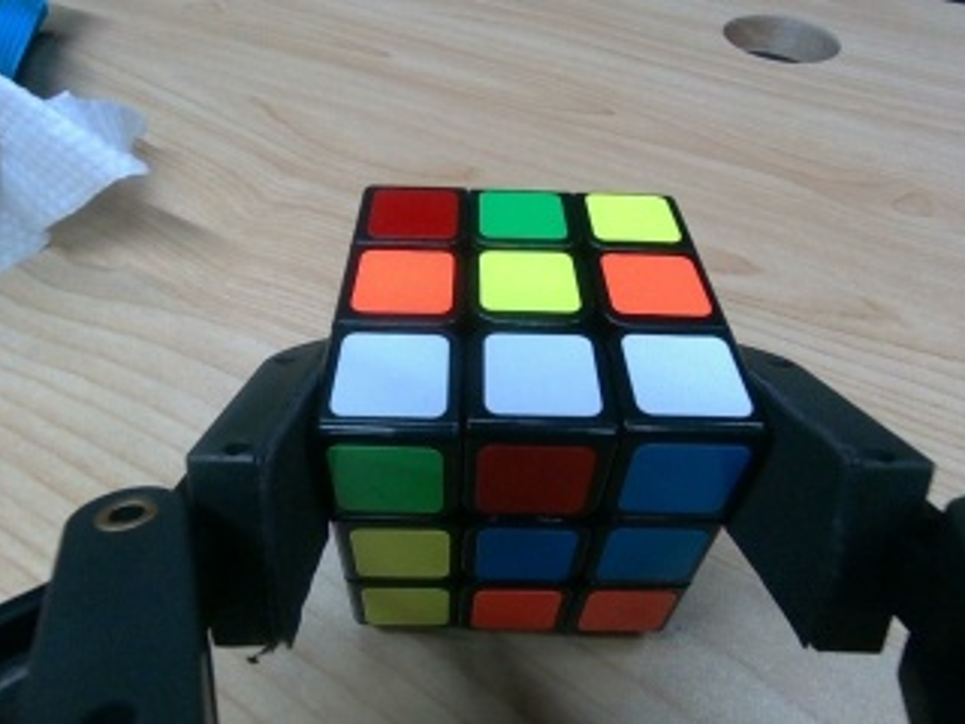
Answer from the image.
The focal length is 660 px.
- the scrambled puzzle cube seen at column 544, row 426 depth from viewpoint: 3.0 inches
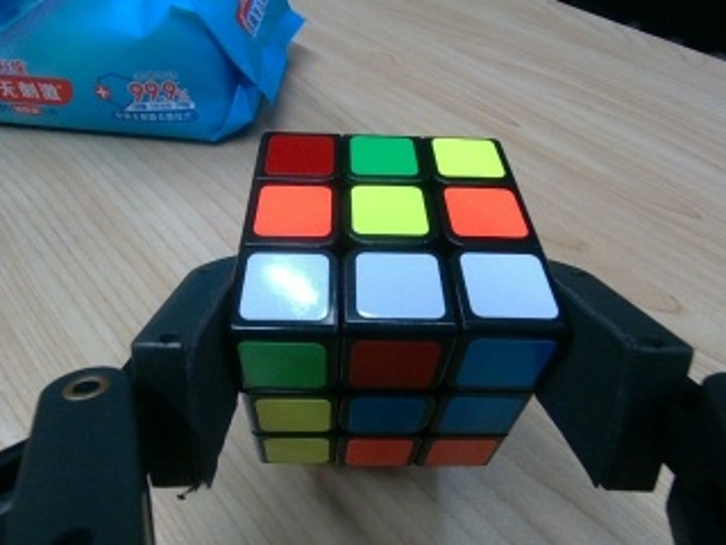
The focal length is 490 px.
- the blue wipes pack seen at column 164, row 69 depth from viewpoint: 8.4 inches
